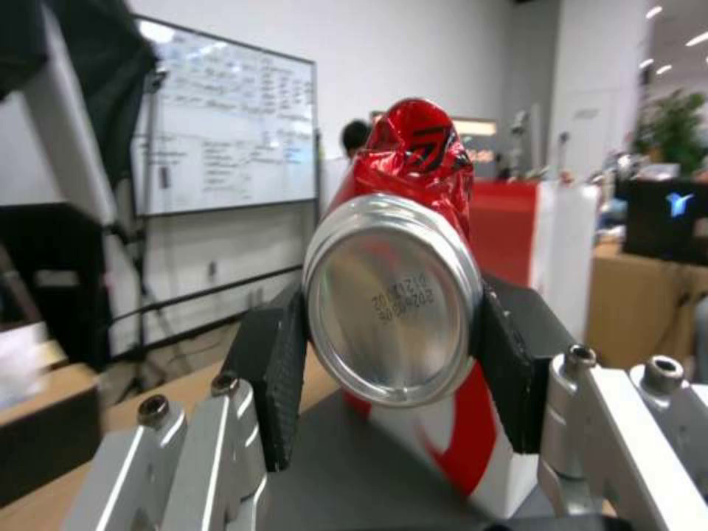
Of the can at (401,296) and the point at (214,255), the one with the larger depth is the point at (214,255).
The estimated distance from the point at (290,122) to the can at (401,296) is 293cm.
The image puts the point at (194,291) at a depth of 256cm.
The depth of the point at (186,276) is 251cm.
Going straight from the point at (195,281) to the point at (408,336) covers 270cm.
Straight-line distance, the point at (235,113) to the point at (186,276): 91cm.
